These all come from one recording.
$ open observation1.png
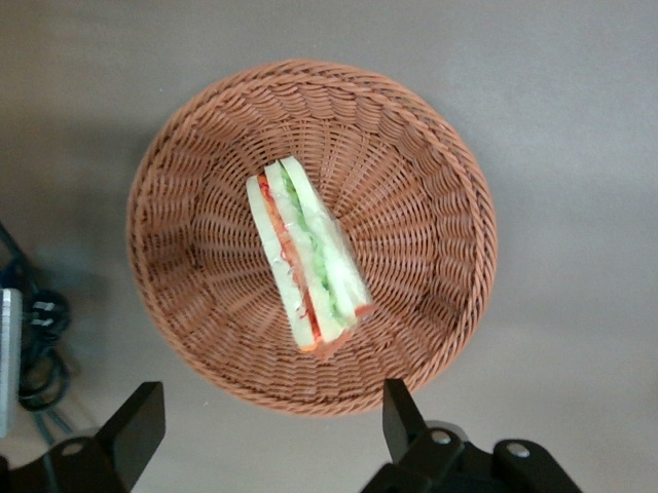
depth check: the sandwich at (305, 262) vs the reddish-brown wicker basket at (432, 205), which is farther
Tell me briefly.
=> That's the reddish-brown wicker basket.
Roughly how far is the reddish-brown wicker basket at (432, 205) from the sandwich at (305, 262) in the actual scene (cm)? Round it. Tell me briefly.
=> 13 cm or so.
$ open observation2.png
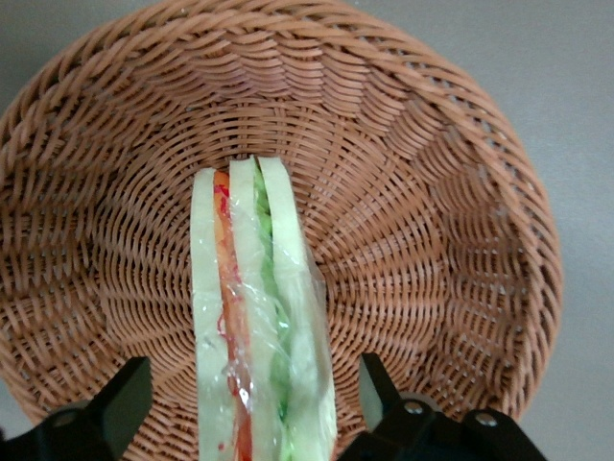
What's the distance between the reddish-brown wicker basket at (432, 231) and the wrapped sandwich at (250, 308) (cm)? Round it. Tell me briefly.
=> That's roughly 12 cm.
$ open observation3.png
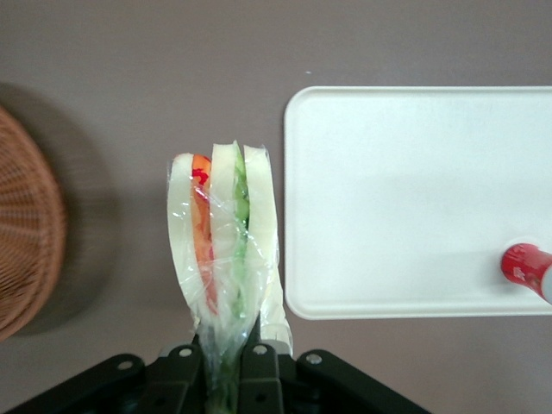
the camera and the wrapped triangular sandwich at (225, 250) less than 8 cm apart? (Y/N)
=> N
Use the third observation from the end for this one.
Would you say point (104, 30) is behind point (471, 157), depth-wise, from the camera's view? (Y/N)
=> Y
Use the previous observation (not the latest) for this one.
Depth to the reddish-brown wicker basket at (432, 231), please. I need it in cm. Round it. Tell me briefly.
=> 21 cm, roughly.
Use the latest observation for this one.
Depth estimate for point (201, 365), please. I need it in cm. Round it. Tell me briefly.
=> 11 cm.
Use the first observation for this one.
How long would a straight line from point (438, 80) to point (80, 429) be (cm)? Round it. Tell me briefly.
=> Close to 53 cm.
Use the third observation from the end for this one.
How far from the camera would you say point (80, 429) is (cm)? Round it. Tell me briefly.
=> Its depth is about 46 cm.
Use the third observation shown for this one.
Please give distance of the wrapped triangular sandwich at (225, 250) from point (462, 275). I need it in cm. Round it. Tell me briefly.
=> My estimate is 36 cm.
